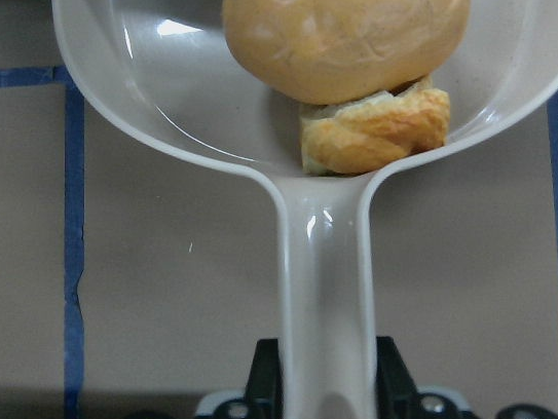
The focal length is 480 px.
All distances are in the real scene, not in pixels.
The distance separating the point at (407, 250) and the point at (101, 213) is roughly 15.3 cm.
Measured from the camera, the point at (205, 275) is 23.7 cm away.
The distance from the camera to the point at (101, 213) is 24.3 cm.
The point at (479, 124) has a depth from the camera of 21.9 cm.
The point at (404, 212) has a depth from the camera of 23.0 cm.
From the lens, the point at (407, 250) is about 22.9 cm away.
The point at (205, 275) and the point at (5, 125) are 13.1 cm apart.
